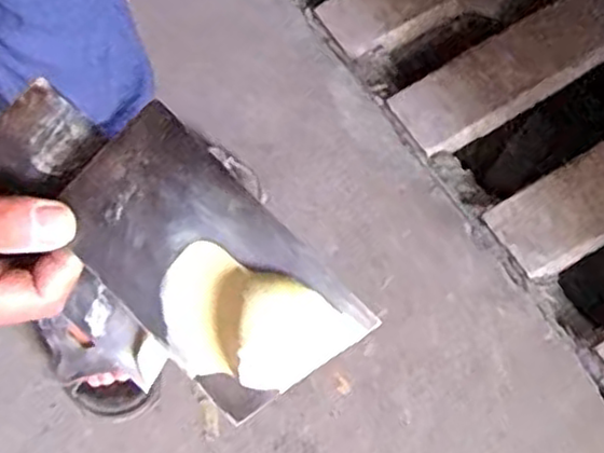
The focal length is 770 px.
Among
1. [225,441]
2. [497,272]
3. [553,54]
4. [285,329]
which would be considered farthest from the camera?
[553,54]

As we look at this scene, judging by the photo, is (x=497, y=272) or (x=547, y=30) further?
(x=547, y=30)

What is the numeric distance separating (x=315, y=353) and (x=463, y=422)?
0.61 meters

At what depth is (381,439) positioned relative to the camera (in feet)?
2.85

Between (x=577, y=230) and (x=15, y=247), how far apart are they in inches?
32.09

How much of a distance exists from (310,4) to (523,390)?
2.133ft

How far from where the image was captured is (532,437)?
866 millimetres

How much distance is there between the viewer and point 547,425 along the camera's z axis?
2.862 feet

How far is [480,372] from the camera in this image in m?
0.90

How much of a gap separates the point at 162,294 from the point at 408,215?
71.0 centimetres

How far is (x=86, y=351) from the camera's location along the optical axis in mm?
860

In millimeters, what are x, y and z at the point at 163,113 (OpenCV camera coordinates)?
(-60, -49, 334)

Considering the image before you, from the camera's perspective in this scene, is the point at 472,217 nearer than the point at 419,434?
No

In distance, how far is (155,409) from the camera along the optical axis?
0.86 meters

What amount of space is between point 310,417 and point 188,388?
14.5cm

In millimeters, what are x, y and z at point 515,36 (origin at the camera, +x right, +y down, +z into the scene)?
(300, -268, 1088)

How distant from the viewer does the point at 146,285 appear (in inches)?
12.74

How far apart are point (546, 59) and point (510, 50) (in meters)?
0.05

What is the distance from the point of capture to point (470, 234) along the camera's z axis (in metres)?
0.98

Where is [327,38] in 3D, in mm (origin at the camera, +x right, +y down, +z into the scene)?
(37, -279, 1140)

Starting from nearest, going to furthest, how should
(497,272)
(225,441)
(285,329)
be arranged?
(285,329), (225,441), (497,272)

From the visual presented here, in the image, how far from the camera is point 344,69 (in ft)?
3.63
